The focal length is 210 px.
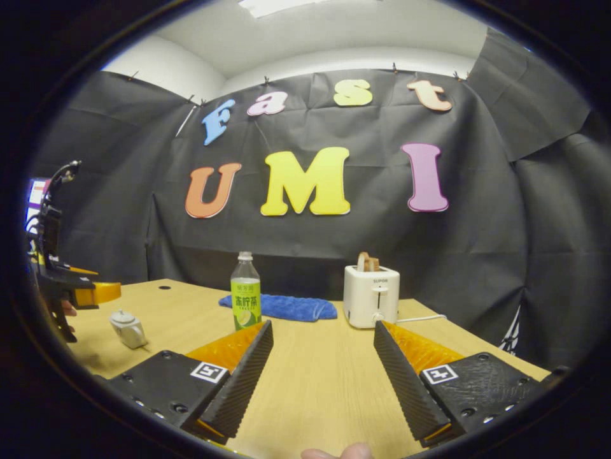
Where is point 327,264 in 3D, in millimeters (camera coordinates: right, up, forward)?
(75, -137, 698)

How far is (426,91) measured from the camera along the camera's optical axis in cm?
65.3

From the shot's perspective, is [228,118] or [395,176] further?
[228,118]

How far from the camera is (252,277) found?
392 millimetres

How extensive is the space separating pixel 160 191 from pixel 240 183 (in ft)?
2.113

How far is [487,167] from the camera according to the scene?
1.686ft

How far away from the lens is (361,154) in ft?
2.382

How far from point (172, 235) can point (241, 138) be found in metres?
0.681

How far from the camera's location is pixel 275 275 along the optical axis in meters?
0.749

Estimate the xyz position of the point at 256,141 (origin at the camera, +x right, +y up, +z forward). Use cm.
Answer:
(-25.4, 49.4, 91.2)

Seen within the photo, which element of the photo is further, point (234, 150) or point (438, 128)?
point (234, 150)

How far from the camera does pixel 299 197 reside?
2.550ft

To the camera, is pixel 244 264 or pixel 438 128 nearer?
pixel 244 264

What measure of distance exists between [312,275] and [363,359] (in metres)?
0.436

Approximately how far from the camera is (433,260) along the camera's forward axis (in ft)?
1.933

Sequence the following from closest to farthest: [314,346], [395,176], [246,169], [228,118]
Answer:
[314,346] < [395,176] < [246,169] < [228,118]

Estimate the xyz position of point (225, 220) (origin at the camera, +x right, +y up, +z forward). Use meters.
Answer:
(-0.346, 0.046, 0.836)

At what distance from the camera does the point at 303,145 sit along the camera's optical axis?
0.827 metres

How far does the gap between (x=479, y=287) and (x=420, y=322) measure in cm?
32.3

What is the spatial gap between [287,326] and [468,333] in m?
0.448

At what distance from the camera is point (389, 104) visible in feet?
2.380

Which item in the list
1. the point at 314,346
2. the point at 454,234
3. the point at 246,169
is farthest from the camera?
the point at 246,169

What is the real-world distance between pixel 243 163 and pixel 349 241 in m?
0.638
